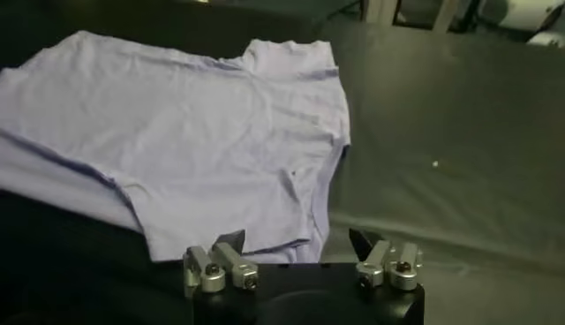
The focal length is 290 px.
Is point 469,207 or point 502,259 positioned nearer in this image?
point 502,259

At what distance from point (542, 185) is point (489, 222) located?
10.9cm

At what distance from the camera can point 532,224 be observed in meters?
0.347

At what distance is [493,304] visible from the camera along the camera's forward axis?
28.5cm

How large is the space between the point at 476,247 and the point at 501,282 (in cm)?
4.2

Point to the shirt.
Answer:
[177, 132]

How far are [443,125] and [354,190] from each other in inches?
8.11

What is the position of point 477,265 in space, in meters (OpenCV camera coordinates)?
(0.212, 0.107, 0.318)

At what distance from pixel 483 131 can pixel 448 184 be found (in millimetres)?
139

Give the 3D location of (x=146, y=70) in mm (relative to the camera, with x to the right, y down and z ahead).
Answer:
(-238, -168, 498)

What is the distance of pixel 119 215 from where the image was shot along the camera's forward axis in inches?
13.84

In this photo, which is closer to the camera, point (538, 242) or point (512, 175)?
point (538, 242)

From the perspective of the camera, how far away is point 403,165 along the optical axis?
419 millimetres

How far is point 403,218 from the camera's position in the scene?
1.198 feet

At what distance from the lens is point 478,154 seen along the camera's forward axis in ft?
1.431

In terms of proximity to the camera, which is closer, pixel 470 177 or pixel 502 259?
pixel 502 259

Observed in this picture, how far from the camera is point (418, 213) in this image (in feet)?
1.214

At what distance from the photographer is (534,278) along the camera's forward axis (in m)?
0.300
